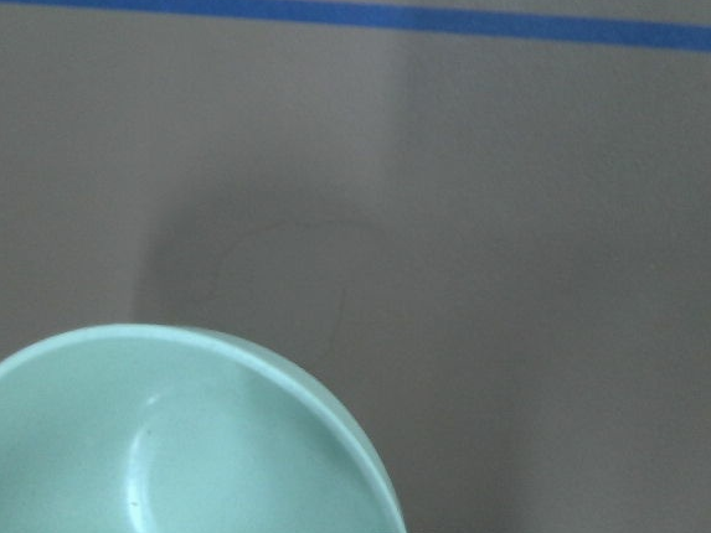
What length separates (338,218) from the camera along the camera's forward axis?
25.4 cm

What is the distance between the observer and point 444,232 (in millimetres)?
247

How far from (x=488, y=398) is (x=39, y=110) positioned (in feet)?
0.824

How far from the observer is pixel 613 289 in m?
0.236

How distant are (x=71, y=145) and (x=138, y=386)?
0.466ft

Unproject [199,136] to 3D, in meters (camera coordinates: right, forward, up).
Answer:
(-0.072, 0.264, 0.060)

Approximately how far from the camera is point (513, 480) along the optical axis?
0.244 meters

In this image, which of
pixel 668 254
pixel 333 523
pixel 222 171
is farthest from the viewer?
pixel 222 171

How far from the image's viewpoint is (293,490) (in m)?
0.202

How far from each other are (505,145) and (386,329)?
0.308 ft

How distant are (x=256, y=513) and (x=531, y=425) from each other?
4.64 inches

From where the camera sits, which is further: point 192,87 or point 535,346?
point 192,87

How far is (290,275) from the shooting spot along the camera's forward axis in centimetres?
25.8

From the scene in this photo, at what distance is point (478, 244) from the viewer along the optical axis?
0.802ft

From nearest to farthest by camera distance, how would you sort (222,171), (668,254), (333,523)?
1. (333,523)
2. (668,254)
3. (222,171)

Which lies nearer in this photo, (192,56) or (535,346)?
(535,346)

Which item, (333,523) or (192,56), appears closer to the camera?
(333,523)

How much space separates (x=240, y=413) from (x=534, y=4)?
202 mm

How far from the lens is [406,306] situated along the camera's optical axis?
0.820 feet

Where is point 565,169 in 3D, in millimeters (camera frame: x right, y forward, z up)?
(87, 238, 41)

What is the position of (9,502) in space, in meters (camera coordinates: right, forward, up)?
(-0.109, 0.180, -0.074)

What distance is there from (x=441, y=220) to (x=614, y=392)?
10.1 cm

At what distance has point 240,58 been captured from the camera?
0.260m
